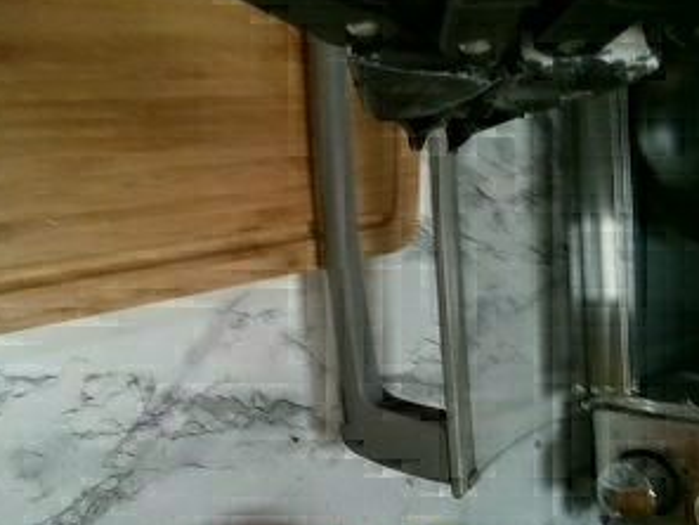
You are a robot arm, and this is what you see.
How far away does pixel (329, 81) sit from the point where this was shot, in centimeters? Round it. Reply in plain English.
It's 33 cm away.
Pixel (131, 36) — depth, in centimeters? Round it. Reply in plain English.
Roughly 29 cm.
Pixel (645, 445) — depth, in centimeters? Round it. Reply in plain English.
Roughly 42 cm.
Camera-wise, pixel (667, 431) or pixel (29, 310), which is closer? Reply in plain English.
Closer: pixel (29, 310)
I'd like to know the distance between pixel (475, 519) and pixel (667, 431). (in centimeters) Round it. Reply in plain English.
About 12 cm apart.
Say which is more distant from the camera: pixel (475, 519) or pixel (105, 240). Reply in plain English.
It's pixel (475, 519).
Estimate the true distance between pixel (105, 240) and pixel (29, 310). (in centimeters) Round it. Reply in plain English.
~4 cm
